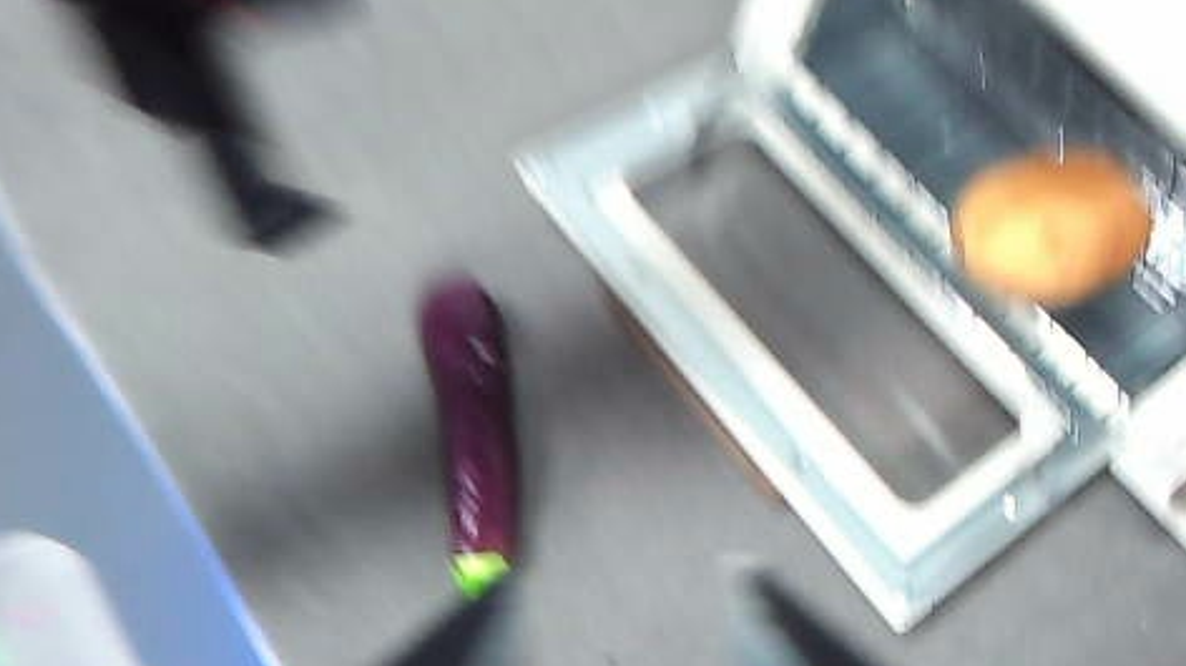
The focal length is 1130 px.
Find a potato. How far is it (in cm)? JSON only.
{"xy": [1046, 224], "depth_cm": 49.3}
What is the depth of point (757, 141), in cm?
67.9
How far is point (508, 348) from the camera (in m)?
0.58
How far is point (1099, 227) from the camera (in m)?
0.49
